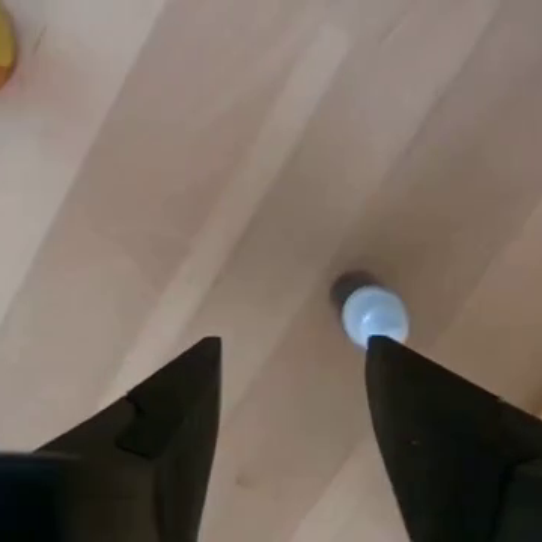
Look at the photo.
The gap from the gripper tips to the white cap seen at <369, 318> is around 4.3 cm.
